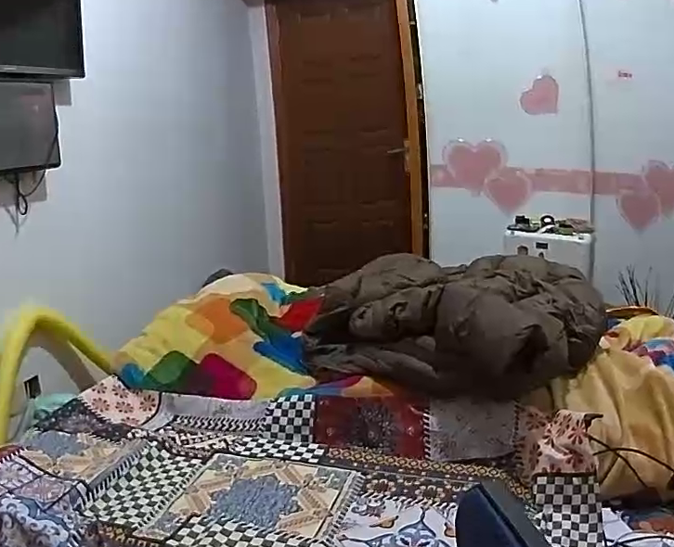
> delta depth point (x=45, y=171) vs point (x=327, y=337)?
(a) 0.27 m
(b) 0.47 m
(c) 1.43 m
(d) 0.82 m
b
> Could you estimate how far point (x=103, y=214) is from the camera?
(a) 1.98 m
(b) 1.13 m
a
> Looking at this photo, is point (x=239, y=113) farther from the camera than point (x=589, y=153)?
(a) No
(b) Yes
b
